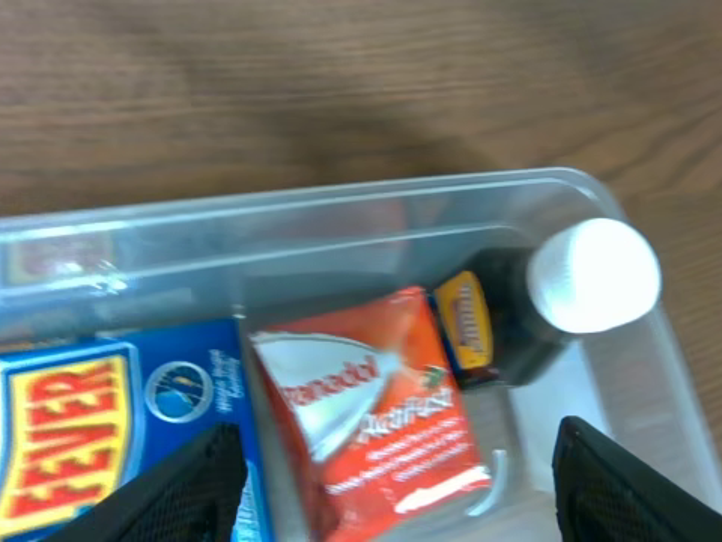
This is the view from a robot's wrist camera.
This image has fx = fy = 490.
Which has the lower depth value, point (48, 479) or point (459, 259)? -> Point (48, 479)
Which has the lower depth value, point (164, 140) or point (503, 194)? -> Point (503, 194)
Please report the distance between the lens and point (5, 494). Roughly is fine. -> 15 cm
